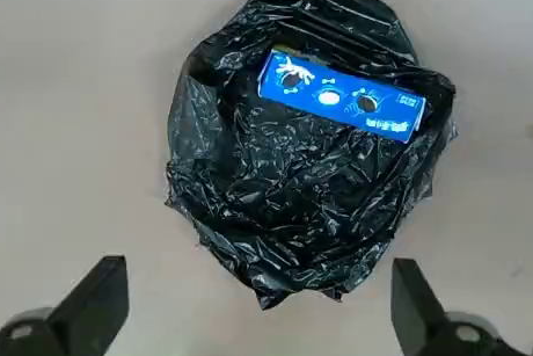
What distance separates the bag from the camera in cm? 58
Any idea how wide the bag is in cm? 34
